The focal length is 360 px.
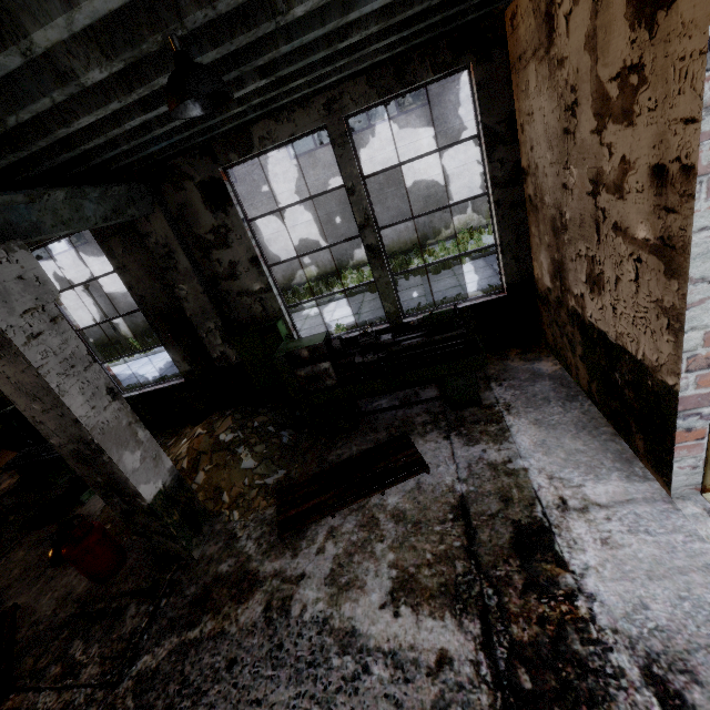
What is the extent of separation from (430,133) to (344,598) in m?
14.7

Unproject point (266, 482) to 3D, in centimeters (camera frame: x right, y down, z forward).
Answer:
(-127, 183, 512)

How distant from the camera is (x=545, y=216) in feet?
14.9

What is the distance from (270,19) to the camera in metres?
2.42

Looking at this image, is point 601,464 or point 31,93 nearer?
point 31,93

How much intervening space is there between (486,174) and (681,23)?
3.27m

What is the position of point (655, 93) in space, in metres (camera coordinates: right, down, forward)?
(1.89, -1.65, 2.24)

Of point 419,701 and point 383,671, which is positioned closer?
point 419,701

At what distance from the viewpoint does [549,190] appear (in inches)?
165

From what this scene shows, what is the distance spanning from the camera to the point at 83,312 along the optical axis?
18.3m

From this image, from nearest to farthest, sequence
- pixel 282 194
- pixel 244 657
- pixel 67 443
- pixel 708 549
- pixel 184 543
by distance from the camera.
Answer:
pixel 708 549, pixel 244 657, pixel 67 443, pixel 184 543, pixel 282 194

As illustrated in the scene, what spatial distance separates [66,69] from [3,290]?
2.00 meters

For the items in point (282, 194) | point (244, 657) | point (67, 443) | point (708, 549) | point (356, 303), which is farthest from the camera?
point (282, 194)

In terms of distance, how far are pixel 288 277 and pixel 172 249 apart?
1085 cm

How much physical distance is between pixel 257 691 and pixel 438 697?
1.52 m

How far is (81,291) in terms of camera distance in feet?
58.2

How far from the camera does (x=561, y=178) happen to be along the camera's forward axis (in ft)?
12.5

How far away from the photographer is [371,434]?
544 centimetres

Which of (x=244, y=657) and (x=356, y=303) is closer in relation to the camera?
(x=244, y=657)

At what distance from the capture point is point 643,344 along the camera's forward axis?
3061mm

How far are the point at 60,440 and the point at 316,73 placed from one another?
4733 millimetres

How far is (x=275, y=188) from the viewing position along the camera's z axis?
1463 centimetres

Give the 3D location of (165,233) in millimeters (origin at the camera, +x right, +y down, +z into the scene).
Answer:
(-2980, -1914, 5594)
